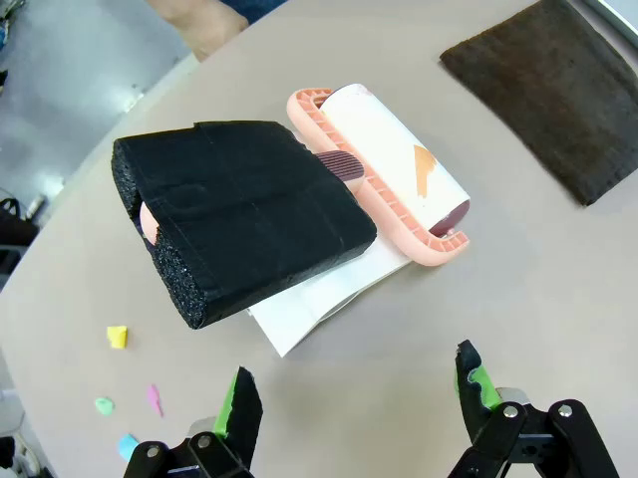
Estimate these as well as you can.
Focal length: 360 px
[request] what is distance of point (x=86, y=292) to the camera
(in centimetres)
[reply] Roughly 24.7cm from the viewpoint.
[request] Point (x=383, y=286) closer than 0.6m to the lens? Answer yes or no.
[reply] Yes
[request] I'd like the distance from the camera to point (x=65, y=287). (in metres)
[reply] Its depth is about 0.248m.
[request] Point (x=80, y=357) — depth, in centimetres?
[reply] Roughly 23.6cm.
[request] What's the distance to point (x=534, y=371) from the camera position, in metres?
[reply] Estimated at 0.218m.
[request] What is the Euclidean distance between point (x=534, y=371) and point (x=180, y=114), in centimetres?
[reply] 34.3cm or so.
